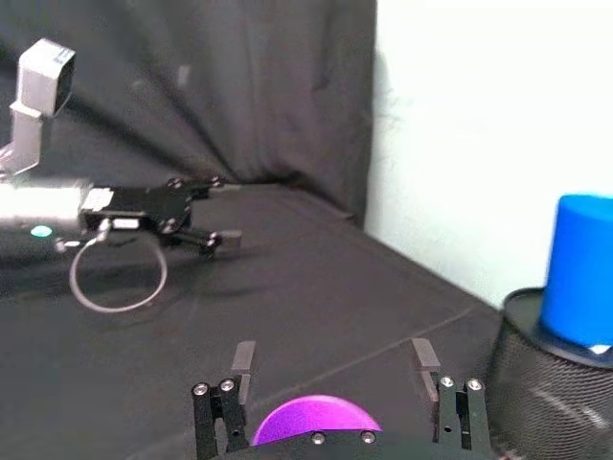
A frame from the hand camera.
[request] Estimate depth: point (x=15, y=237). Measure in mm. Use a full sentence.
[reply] The estimated depth of point (x=15, y=237) from the camera is 565 mm.
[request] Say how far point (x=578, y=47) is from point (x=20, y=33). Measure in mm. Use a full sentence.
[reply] The estimated distance from point (x=20, y=33) to point (x=578, y=47) is 861 mm.
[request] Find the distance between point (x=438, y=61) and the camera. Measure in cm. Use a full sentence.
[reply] The distance from the camera to point (x=438, y=61) is 79.1 cm.
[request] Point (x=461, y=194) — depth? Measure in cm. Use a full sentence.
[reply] Point (x=461, y=194) sits 79.1 cm from the camera.
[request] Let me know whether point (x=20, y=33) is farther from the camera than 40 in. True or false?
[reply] false
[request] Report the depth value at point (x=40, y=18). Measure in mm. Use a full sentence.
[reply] The camera sees point (x=40, y=18) at a depth of 600 mm.
